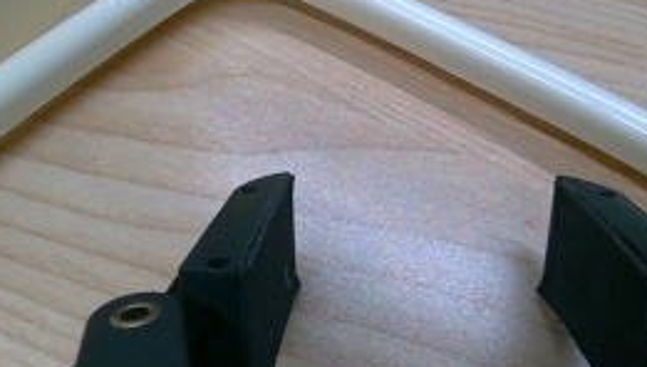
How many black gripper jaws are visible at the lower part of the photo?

Two jaws

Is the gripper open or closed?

The gripper is open.

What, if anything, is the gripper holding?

Nothing

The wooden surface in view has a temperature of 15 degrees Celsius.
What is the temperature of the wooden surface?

The temperature of the wooden surface is 15 degrees Celsius.

Distance of the spot near (472, 45) from camera < 20 cm? Answer yes or no.

Yes.

